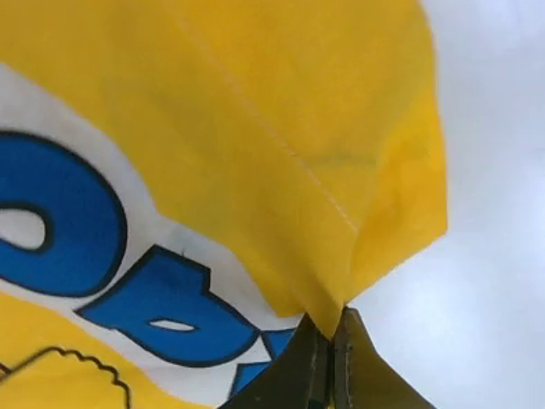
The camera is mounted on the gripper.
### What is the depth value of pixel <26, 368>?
0.166 meters

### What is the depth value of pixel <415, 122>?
0.138 meters

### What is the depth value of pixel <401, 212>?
0.151 meters

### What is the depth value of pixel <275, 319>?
0.163 meters

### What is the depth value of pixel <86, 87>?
0.128 meters

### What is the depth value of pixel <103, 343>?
0.165 meters

